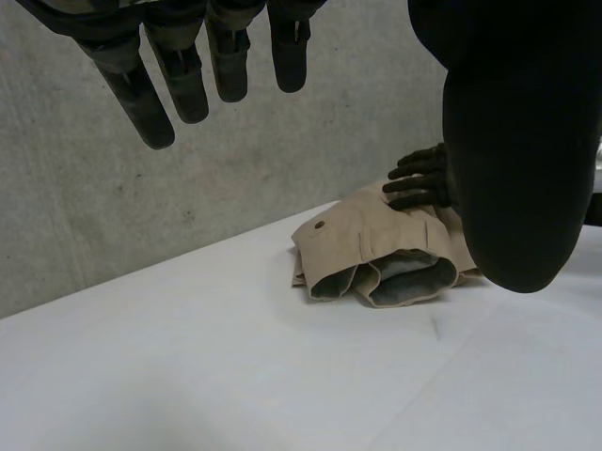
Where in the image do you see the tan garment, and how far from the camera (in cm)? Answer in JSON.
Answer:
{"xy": [372, 246], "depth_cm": 44.9}

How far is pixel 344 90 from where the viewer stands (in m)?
0.972

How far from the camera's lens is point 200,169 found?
28.80 inches

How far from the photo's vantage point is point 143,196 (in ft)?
2.181

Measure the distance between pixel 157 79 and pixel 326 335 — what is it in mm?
533

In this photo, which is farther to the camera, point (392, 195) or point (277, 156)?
point (277, 156)

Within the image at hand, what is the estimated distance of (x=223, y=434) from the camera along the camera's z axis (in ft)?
0.958

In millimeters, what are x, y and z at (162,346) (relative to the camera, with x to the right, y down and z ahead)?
(-160, 135, 422)

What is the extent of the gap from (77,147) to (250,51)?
0.393m

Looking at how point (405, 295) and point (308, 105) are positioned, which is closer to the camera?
point (405, 295)

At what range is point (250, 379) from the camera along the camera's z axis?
0.350 meters

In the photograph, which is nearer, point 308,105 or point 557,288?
point 557,288

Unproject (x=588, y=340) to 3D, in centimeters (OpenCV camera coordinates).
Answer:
(27.1, 10.6, 34.7)

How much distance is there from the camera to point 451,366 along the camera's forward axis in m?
0.335

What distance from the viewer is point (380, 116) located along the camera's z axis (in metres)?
1.089

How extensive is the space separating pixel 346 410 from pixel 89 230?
522 mm

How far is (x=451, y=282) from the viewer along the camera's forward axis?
0.444 m

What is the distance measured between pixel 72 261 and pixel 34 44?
1.080 feet
